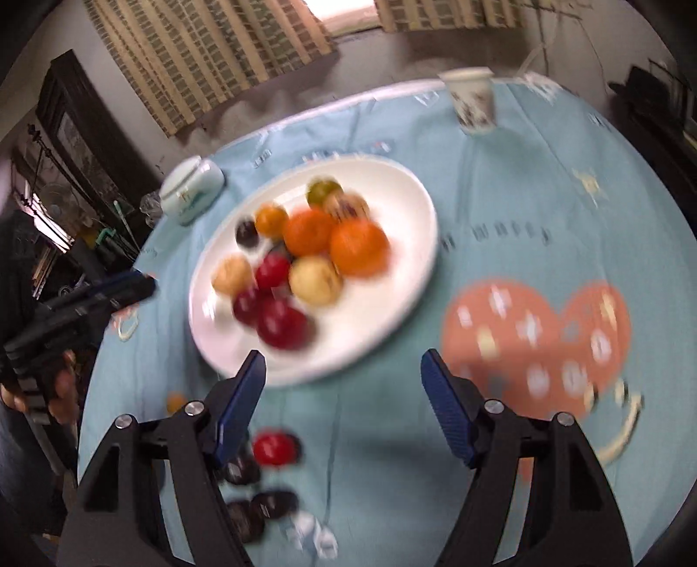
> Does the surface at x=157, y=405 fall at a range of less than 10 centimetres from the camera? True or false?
false
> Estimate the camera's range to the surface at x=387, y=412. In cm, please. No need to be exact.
around 16 centimetres
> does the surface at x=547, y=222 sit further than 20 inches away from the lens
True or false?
false
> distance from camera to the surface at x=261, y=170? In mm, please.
around 410 millimetres
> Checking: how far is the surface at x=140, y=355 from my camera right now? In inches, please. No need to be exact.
around 11 inches
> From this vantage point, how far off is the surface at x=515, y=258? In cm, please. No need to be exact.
around 18 centimetres
